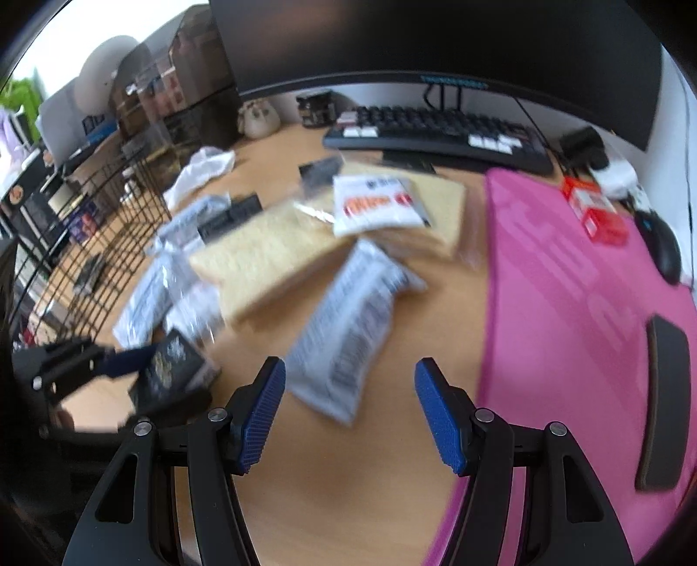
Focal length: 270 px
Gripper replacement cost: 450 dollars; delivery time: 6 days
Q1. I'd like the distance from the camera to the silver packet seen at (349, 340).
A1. ~14.1 cm

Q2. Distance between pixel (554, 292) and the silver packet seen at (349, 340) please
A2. ~16.1 cm

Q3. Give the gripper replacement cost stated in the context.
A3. 450 dollars

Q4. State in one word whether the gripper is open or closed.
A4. Open

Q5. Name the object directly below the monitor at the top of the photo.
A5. a black keyboard

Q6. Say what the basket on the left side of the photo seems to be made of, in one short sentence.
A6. It seems to be made of black metal wire.

